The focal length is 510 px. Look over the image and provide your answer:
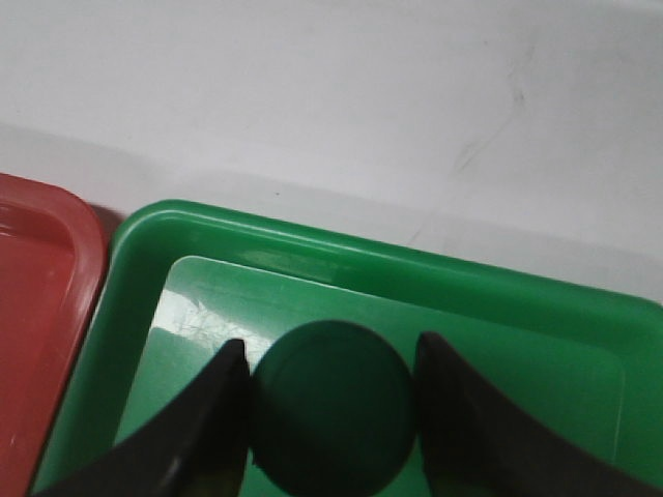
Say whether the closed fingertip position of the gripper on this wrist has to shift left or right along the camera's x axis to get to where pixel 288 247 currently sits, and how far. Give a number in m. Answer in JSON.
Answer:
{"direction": "left", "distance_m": 0.020}

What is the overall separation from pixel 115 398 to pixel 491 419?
185 millimetres

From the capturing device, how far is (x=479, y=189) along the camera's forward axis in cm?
23.3

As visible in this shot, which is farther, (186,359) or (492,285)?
(186,359)

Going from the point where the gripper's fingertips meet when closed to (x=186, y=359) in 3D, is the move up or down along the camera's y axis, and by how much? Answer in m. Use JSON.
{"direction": "down", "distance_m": 0.022}

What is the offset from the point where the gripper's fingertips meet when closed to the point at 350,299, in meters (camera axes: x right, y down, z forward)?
(0.006, -0.004, 0.108)

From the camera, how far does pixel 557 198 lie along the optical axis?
0.230m

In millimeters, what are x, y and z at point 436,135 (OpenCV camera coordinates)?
(48, -49, 241)

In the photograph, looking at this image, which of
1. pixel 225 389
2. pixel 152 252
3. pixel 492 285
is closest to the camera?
pixel 225 389

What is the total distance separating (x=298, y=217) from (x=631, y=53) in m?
0.179

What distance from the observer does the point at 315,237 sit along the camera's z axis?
20.5 centimetres

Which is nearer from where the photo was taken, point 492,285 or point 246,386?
point 246,386

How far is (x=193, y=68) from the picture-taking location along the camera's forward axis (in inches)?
10.16

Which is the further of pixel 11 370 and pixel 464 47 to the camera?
pixel 464 47

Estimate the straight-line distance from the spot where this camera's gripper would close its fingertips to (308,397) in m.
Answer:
0.018

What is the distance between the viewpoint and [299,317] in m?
0.224

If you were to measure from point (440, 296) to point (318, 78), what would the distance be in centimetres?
12.4

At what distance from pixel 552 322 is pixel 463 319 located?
0.035 meters

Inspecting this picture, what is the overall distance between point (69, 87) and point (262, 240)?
140 millimetres

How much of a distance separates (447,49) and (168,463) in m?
0.235

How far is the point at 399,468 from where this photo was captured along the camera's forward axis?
0.099 metres

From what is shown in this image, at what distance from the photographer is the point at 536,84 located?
245mm

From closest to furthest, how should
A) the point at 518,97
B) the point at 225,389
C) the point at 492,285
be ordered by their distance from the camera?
the point at 225,389
the point at 492,285
the point at 518,97

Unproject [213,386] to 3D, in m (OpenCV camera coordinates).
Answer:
(-0.022, 0.027, 0.091)

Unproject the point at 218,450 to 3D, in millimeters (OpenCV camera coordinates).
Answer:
(-20, 36, 85)

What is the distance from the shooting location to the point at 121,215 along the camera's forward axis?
24.0 cm

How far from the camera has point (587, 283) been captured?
0.220 metres
